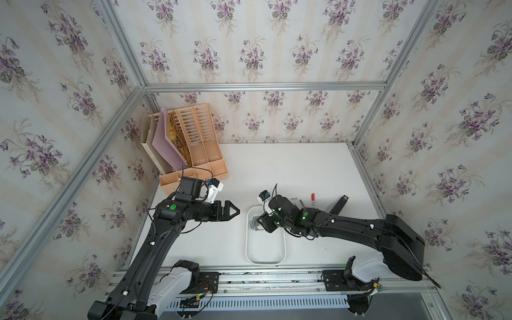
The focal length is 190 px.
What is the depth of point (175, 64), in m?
0.904
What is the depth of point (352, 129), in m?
1.206
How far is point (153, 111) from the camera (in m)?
1.035
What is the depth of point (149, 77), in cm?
94.0
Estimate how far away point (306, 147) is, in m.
1.250
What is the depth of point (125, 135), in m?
0.858
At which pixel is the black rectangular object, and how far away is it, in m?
(337, 208), 0.947 m
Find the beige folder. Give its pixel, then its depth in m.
(148, 133), 0.842 m
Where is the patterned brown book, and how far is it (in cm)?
(176, 135), 99.4 cm
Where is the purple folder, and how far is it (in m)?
(161, 143), 0.856 m
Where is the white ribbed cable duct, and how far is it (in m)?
(314, 302), 0.714 m
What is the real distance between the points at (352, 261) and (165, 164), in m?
0.867
